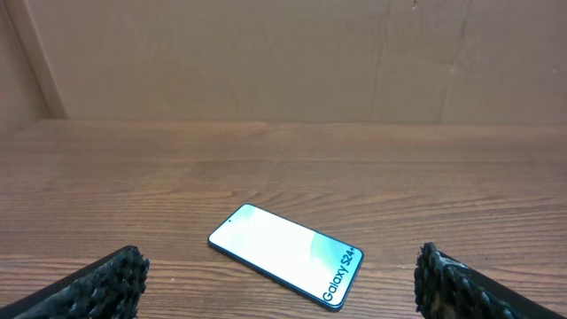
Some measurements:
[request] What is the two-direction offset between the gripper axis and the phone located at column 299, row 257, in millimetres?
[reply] right 16, down 148
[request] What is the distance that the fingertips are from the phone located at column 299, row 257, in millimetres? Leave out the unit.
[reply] 212
